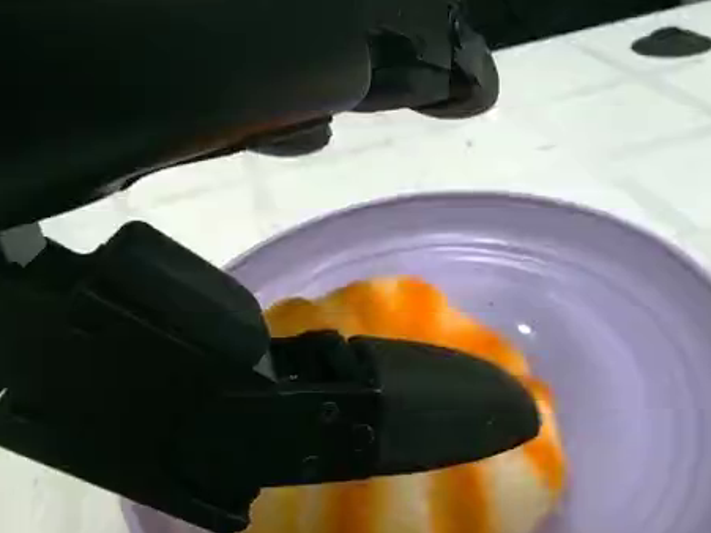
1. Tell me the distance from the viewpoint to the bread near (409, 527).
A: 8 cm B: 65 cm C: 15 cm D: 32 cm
C
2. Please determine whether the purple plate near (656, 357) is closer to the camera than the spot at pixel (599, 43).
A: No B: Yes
B
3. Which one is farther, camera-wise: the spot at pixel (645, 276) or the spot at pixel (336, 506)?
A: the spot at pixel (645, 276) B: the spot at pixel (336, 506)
A
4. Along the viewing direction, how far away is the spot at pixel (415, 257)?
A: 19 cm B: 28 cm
B
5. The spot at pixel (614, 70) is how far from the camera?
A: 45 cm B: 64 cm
A
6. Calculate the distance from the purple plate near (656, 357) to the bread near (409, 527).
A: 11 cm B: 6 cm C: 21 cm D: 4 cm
A
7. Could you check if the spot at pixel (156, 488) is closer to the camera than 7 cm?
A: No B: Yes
A
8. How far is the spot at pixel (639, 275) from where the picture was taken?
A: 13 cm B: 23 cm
B
